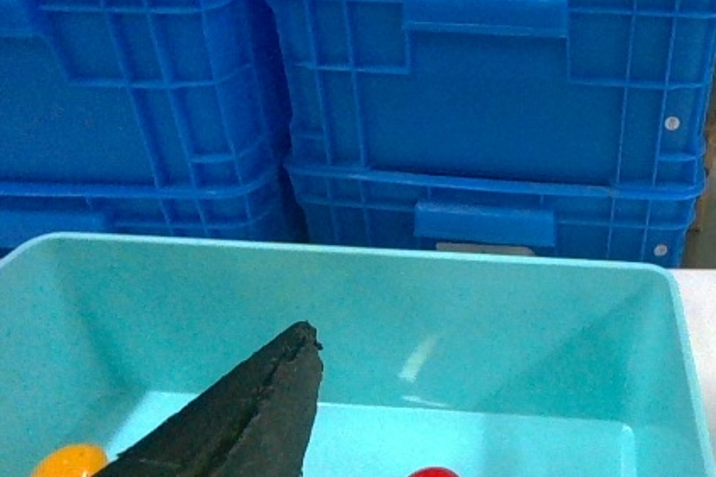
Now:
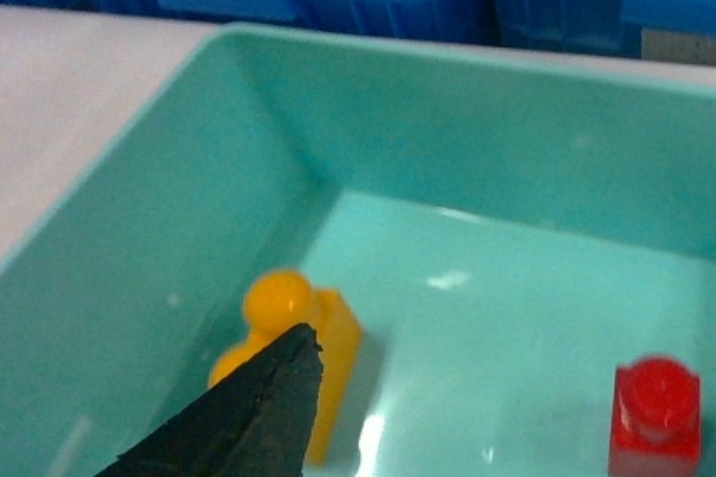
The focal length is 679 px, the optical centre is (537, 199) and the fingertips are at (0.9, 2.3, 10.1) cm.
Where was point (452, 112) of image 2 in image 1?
[256, 293]
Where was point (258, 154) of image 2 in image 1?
[62, 353]
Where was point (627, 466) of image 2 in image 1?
out of view
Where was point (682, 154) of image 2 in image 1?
[451, 311]
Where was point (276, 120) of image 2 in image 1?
[85, 321]
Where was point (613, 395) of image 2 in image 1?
out of view
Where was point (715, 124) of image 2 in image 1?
[471, 280]
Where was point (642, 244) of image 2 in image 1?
[431, 405]
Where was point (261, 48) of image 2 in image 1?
[78, 250]
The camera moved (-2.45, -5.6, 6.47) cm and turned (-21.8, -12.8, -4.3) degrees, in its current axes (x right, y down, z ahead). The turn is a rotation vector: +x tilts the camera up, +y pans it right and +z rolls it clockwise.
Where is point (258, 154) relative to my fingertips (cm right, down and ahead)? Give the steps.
Match in image 1: (62, 353)
Lens distortion: small
With the camera's turn undone = (62, 353) rotated by (21.8, 12.8, 4.3) degrees = (262, 61)
Parallax in y = 61 - 154 = -93 px
Pixels from centre = 61 - 199 = -138 px
Depth = (focal length * move down - pixels from centre * move ahead) / parallax = (679 * (-5.6) - (-138) * 6.47) / (-93) = (-3802.4 - (-892.86)) / (-93) = -2909.54 / (-93) = 31.3 cm
Right of the camera = (x - centre x) * depth / focal length = (258 - 537) * 31.3 / 679 = -12.9 cm
Down from the camera = (y - centre y) * depth / focal length = (154 - 199) * 31.3 / 679 = -2.1 cm
From the fingertips = (right, down, depth) - fingertips = (-12.9, -2.1, 31.3) - (0.9, 2.3, 10.1) = (-13.8, -4.4, 21.2) cm
Between the fingers? no
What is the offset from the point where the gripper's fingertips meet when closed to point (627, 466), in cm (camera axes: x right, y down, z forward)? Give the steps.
Match in image 1: out of view, so can't triangulate
Depth by eye: about 24.5 cm
Right of the camera = (x - centre x) * depth / focal length = (627 - 537) * 24.5 / 679 = 3.2 cm
Down from the camera = (y - centre y) * depth / focal length = (466 - 199) * 24.5 / 679 = 9.6 cm
From the fingertips = (right, down, depth) - fingertips = (3.2, 9.6, 24.5) - (0.9, 2.3, 10.1) = (2.3, 7.3, 14.4) cm
Between the fingers? no
